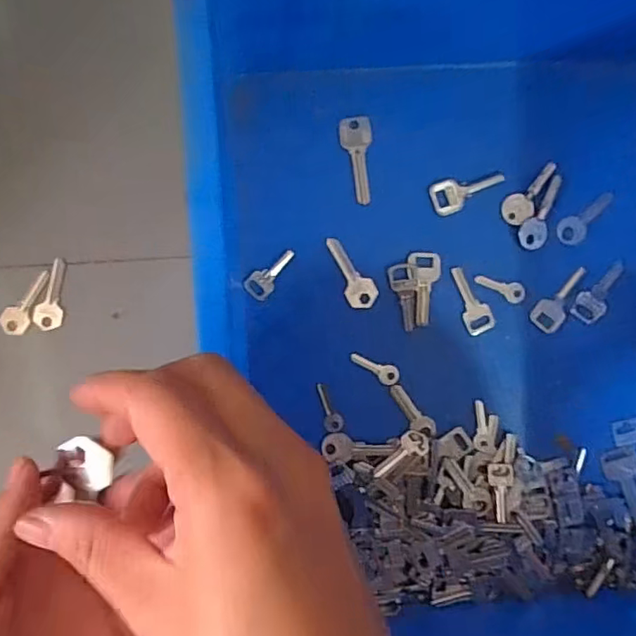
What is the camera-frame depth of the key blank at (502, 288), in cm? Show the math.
Opposite edges: (474, 277), (525, 297)
Actual span across the view ≈ 4.0 cm
Span in the image = √((525 − 474)² + (297 − 277)²) = 55 px
Focal length ≈ 540 px
Distance = focal length × actual span ÷ span in the image = 540 × 4.0 ÷ 55 = 39.3 cm
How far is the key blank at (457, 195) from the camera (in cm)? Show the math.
Opposite edges: (431, 202), (505, 178)
Actual span across the view ≈ 5.6 cm
Span in the image = √((505 − 431)² + (202 − 178)²) = 78 px
Distance = focal length × actual span ÷ span in the image = 540 × 5.6 ÷ 78 = 38.8 cm
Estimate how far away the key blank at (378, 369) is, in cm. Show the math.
Opposite edges: (350, 359), (400, 375)
Actual span across the view ≈ 3.8 cm
Span in the image = √((400 − 350)² + (375 − 359)²) = 52 px
Distance = focal length × actual span ÷ span in the image = 540 × 3.8 ÷ 52 = 39.5 cm
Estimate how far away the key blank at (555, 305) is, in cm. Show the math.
Opposite edges: (586, 270), (533, 324)
Actual span across the view ≈ 5.5 cm
Span in the image = √((586 − 533)² + (324 − 270)²) = 76 px
Distance = focal length × actual span ÷ span in the image = 540 × 5.5 ÷ 76 = 39.1 cm
